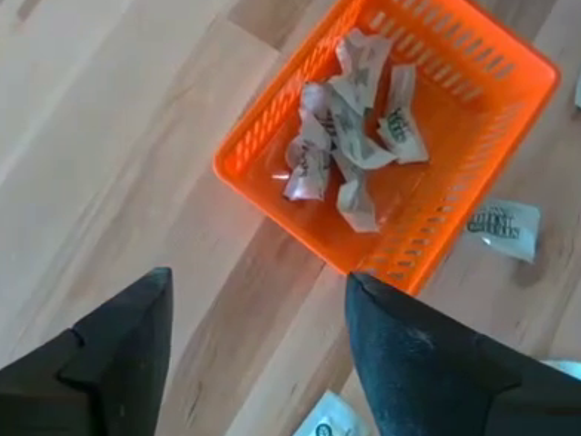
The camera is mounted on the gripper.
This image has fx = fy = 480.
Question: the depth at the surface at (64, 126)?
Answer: about 10.2 in

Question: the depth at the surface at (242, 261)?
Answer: about 10.8 in

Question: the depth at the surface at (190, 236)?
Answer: about 10.6 in

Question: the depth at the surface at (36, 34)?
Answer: about 10.2 in

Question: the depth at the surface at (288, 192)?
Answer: about 10.6 in

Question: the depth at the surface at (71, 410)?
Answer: about 2.2 in

